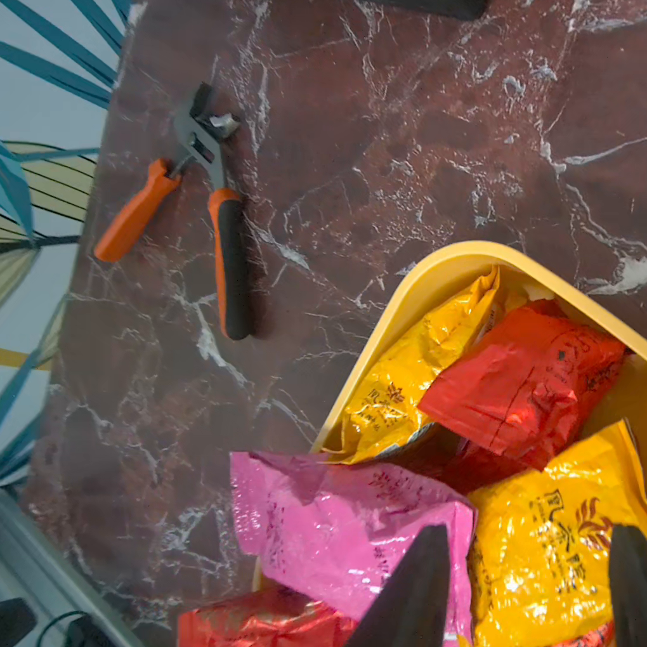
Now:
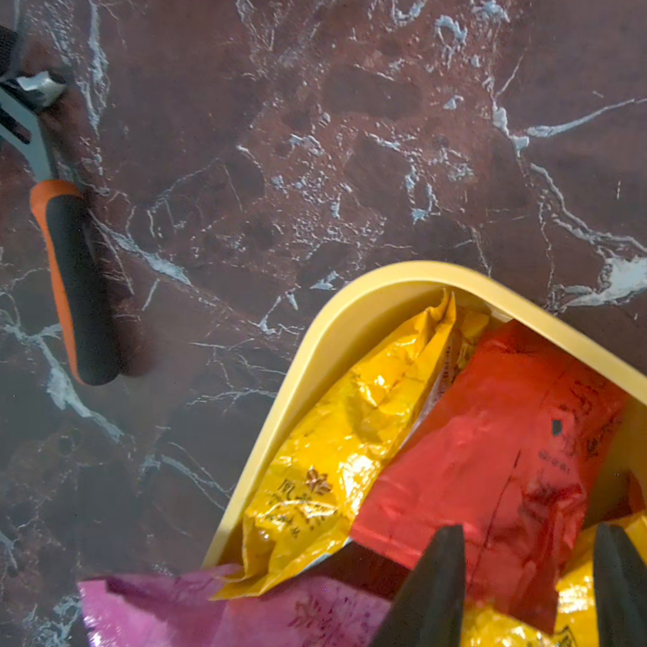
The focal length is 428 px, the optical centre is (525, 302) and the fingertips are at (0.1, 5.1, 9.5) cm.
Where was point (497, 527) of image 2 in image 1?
[512, 410]
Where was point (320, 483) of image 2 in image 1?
[396, 395]
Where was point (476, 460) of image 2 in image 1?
[503, 371]
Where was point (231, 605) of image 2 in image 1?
[331, 470]
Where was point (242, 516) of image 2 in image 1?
[342, 413]
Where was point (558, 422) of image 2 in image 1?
[562, 352]
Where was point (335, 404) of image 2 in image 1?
[412, 339]
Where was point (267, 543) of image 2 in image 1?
[357, 434]
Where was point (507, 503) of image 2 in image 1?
[521, 396]
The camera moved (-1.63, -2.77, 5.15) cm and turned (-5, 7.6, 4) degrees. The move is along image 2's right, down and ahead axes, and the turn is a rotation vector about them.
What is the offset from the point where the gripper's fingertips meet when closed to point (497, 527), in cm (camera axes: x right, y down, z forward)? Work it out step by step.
Match in image 1: (512, 410)
Lens distortion: small
With the camera's turn undone = (512, 410) rotated by (5, -7.6, -4) degrees = (462, 375)
Parallax in y = 375 − 527 = -152 px
Pixels from centre = 375 − 302 = 73 px
Depth = (focal length × move down − pixels from centre × move ahead) ÷ parallax = (428 × (-2.77) − 73 × 5.15) ÷ (-152) = (-1185.56 − 375.95) ÷ (-152) = -1561.51 ÷ (-152) = 10.3 cm
Right of the camera ≈ -0.7 cm
Down from the camera ≈ 5.1 cm
From the fingertips = (right, down, depth) − fingertips = (-0.7, 5.1, 10.3) − (0.1, 5.1, 9.5) = (-0.8, 0.0, 0.8) cm
If I closed now, would that point be between the fingertips? maybe
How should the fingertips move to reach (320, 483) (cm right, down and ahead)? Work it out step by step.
Match in image 1: (396, 395)
Lens distortion: small
With the camera's turn undone = (396, 395) rotated by (5, -7.6, -4) degrees = (340, 371)
Parallax in y = 371 − 483 = -112 px
Pixels from centre = 371 − 302 = 69 px
Depth = (focal length × move down − pixels from centre × move ahead) ÷ parallax = (428 × (-2.77) − 69 × 5.15) ÷ (-112) = (-1185.56 − 355.35) ÷ (-112) = -1540.91 ÷ (-112) = 13.8 cm
Right of the camera ≈ -6.6 cm
Down from the camera ≈ 5.5 cm
From the fingertips = (right, down, depth) − fingertips = (-6.6, 5.5, 13.8) − (0.1, 5.1, 9.5) = (-6.7, 0.4, 4.3) cm
If I closed now, would that point be between the fingertips? no
